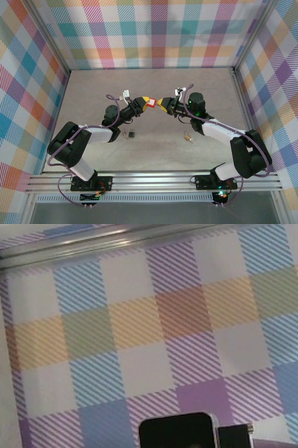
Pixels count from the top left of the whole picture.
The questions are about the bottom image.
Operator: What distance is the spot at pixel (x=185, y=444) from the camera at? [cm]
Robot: Maybe 21.8 cm.
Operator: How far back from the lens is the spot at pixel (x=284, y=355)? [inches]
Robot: It's about 29.3 in away.
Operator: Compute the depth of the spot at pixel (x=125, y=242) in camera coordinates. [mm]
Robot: Somewhere near 811 mm.
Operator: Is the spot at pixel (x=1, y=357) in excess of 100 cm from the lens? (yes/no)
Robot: no
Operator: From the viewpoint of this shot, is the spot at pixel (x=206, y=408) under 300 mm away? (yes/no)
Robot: no
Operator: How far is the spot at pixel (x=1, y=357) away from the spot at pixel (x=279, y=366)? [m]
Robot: approx 0.463 m
